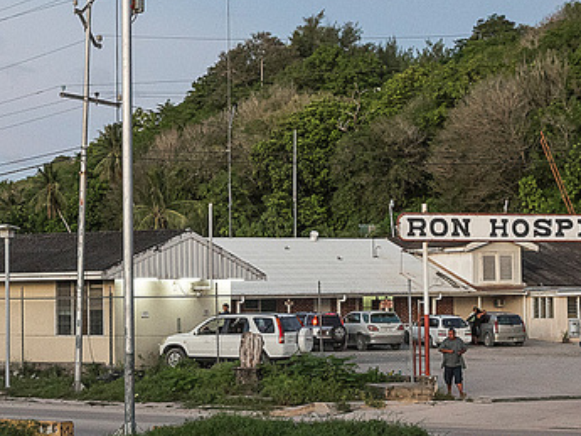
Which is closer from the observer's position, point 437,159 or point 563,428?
point 563,428

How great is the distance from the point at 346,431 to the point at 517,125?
211 ft

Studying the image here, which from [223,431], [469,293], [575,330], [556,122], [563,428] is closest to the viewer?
[223,431]

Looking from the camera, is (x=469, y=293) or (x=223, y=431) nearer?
(x=223, y=431)

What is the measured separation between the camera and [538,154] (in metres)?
75.7

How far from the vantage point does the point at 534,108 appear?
77181mm

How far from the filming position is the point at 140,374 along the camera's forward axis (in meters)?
30.8

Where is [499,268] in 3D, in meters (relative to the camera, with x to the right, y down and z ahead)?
(9.19, 2.24, 56.71)

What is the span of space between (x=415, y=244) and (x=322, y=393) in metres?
36.6

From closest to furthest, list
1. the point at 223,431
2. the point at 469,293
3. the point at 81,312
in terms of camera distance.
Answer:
the point at 223,431 < the point at 81,312 < the point at 469,293

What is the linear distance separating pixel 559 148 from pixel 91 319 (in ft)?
149

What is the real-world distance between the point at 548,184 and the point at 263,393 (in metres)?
50.9

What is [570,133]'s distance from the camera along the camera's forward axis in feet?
243

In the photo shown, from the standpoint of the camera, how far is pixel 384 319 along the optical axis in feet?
158

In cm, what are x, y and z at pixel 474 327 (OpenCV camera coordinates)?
(737, 443, 5171)

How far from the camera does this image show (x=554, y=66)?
254 ft

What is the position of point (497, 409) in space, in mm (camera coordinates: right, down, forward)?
(3972, 3708, 24721)

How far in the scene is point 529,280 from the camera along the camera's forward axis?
58.2m

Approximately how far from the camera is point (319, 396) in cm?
2579

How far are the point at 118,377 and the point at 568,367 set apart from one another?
14189 mm

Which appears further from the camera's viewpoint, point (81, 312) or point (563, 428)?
point (81, 312)

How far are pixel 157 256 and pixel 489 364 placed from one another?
1108cm

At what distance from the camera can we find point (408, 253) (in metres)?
59.3
